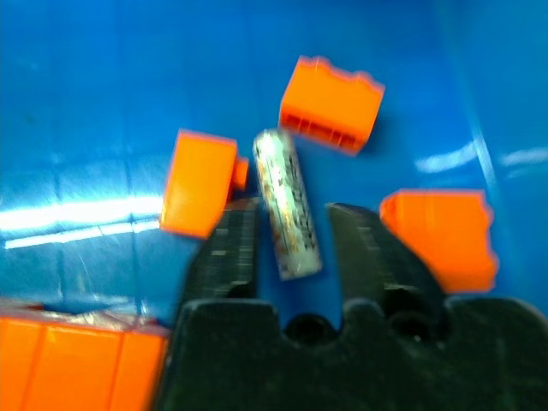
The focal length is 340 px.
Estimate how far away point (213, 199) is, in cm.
9.7
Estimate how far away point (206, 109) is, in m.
0.122
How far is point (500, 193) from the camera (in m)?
0.110
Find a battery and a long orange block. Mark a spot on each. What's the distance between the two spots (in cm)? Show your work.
Battery: pixel (280, 180), depth: about 10.5 cm
Long orange block: pixel (208, 169), depth: about 9.9 cm
Difference in the image plane: about 2.1 cm
Depth difference = 10.5 - 9.9 = 0.6 cm
Straight-line distance = sqrt(difference in the image plane^2 + depth difference^2) = sqrt(2.1^2 + 0.6^2) = 2.2 cm
